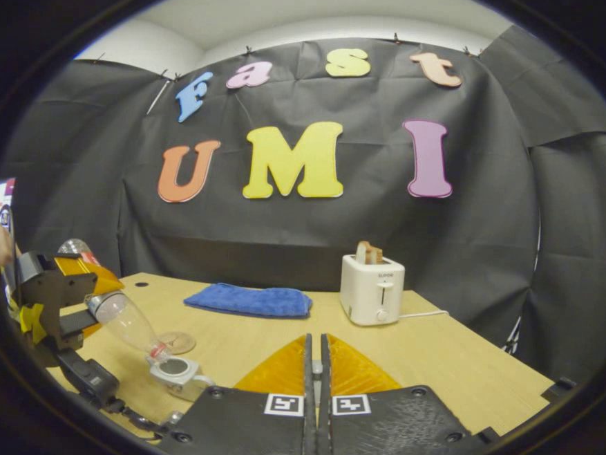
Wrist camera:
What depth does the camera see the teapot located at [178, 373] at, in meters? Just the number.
0.191
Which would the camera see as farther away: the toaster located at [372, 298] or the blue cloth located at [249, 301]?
blue cloth
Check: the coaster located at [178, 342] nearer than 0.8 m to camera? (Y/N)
Y
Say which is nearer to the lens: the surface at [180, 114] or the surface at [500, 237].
surface at [500, 237]
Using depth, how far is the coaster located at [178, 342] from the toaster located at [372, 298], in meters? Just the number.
0.418
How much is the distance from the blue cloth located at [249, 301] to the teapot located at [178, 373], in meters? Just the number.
0.380
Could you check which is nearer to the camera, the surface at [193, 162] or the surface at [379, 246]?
surface at [379, 246]
